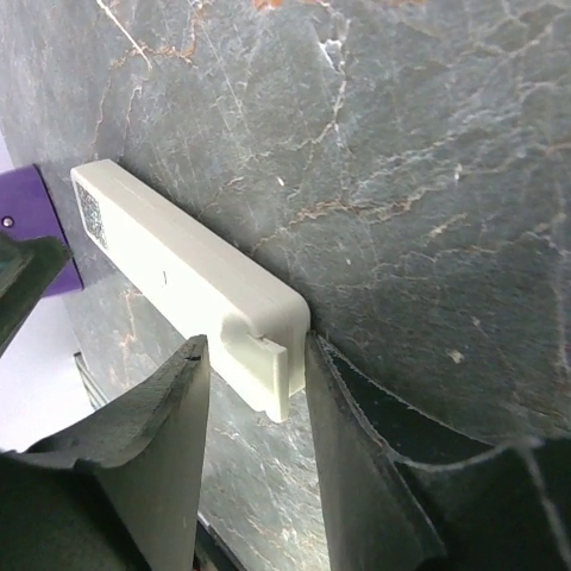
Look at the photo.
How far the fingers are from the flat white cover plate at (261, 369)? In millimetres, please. Approximately 8 millimeters.
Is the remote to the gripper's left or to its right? Left.
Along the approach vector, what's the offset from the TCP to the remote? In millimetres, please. Approximately 39 millimeters.
